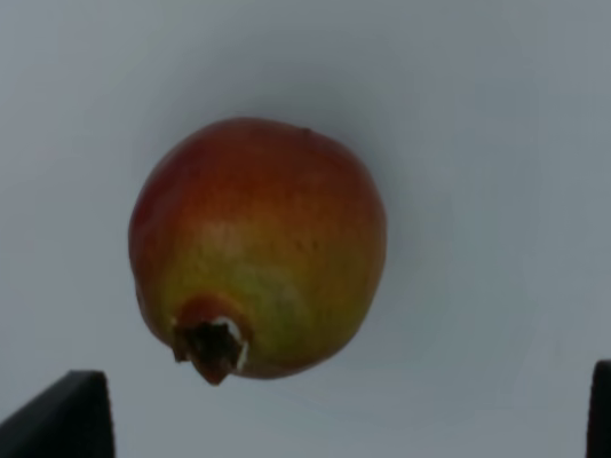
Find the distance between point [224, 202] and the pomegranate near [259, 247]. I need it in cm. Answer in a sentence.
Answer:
The Euclidean distance from point [224, 202] to the pomegranate near [259, 247] measures 1.5 cm.
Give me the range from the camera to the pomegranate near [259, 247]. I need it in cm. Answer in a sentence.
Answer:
The range from the camera to the pomegranate near [259, 247] is 17.8 cm.
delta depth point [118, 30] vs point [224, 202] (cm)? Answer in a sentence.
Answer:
Point [118, 30] is more remote from the camera than point [224, 202] by 4.2 cm.
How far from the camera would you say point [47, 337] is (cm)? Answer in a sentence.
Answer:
Point [47, 337] lies at roughly 25.3 cm from the camera.
